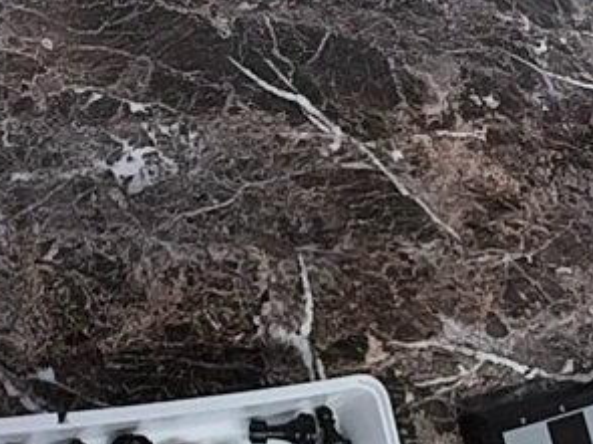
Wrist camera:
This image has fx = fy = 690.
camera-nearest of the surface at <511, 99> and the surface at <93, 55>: The surface at <93, 55>
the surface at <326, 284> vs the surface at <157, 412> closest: The surface at <157, 412>
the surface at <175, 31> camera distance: 38.1 cm
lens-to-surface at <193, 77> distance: 37.3 cm
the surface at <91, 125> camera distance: 33.4 cm
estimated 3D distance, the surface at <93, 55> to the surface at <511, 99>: 29.7 cm
